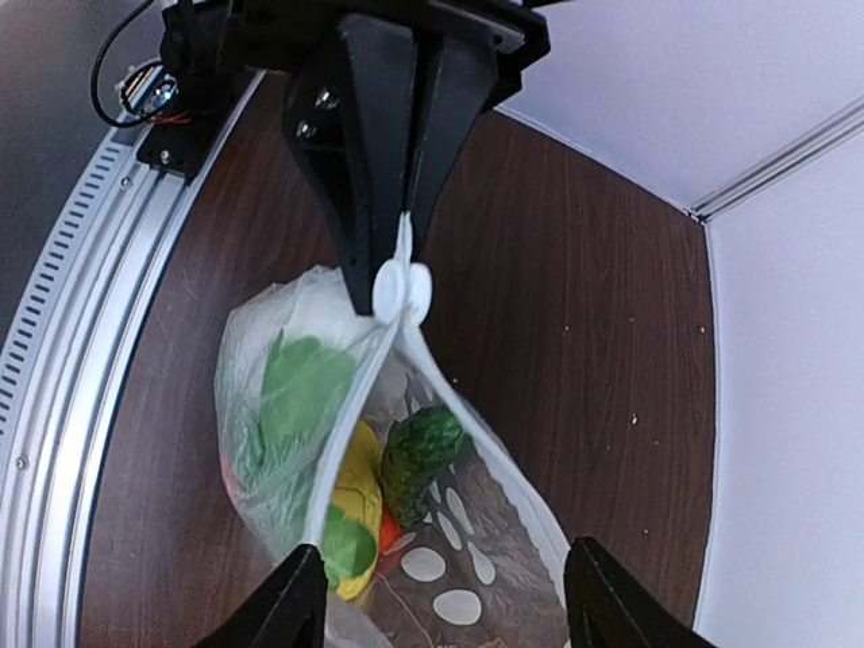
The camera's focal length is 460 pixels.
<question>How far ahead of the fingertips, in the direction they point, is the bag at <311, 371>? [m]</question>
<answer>roughly 0.059 m</answer>
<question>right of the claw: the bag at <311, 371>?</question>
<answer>no</answer>
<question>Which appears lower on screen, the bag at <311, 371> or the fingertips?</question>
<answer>the fingertips</answer>
